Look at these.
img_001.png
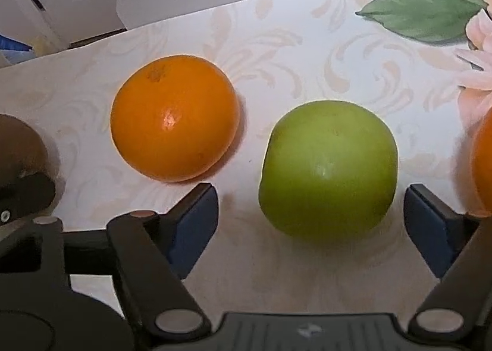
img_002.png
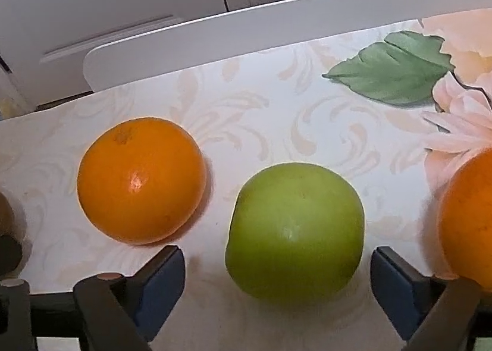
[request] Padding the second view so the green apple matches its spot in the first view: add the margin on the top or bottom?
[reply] bottom
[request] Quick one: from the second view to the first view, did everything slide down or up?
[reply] up
